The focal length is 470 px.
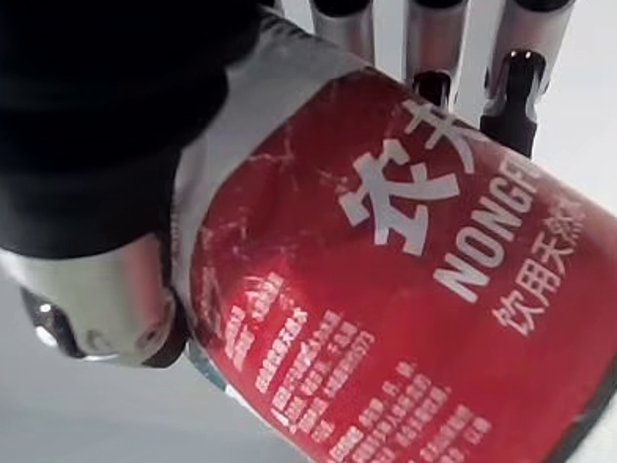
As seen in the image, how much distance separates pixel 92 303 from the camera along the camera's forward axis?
7.9 cm

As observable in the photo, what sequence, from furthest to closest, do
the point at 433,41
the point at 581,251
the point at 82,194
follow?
the point at 433,41
the point at 581,251
the point at 82,194

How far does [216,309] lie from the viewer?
8.4 cm

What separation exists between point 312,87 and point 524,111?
0.063 m

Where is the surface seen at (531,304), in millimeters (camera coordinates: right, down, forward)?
(36, 12, 76)

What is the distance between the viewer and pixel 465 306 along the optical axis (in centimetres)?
7.5

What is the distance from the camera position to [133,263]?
76 mm

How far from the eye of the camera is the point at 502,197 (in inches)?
3.21

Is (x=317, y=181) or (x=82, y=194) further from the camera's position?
(x=317, y=181)

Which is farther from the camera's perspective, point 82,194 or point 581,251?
point 581,251

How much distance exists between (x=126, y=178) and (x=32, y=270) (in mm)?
22

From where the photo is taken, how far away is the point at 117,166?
0.057 m

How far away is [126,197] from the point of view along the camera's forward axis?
63mm

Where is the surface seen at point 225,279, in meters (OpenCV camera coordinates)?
(-0.014, 0.008, 0.082)

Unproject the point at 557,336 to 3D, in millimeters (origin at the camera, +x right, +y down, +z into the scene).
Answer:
(40, 17, 74)

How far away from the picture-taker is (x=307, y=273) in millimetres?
78

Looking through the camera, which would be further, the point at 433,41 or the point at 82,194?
the point at 433,41

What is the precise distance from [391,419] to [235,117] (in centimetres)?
5.8

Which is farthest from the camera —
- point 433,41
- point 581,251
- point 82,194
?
point 433,41

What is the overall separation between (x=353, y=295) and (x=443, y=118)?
39mm

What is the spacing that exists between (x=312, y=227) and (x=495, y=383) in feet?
0.124

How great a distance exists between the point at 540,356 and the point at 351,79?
0.059 meters

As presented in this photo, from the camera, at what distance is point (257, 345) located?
0.081 m
